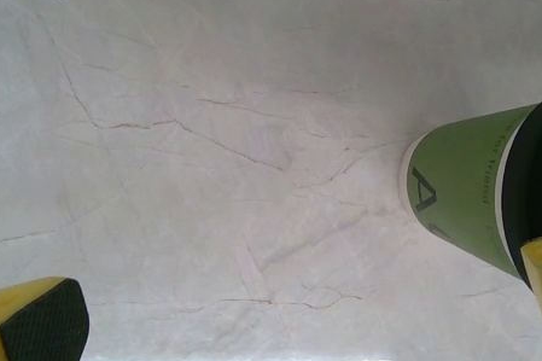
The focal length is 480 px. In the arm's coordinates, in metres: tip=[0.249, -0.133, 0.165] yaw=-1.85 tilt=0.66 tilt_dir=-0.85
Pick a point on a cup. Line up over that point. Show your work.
Cup: pixel (466, 193)
Where the gripper would land: (199, 220)
Error right in the image ≈ 0.100 m
Error up in the image ≈ 0.013 m
Image right, in the arm's axes = (cos(yaw), sin(yaw)) = (cos(-1.85), sin(-1.85)) = (-0.276, -0.961)
Image up, in the arm's axes = (-sin(yaw), cos(yaw)) = (0.961, -0.276)
Move = error right · image right + error up · image up = 0.100 · (-0.276, -0.961) + 0.013 · (0.961, -0.276) = (-0.015, -0.100) m
Target = tip + move = (0.249, -0.133) + (-0.015, -0.100) = (0.234, -0.233) m
Distance to move = √((-0.015)² + (-0.100)²) = 0.101 m
Already lined up (within 0.02 m)? 0.101 ≥ 0.02, so no
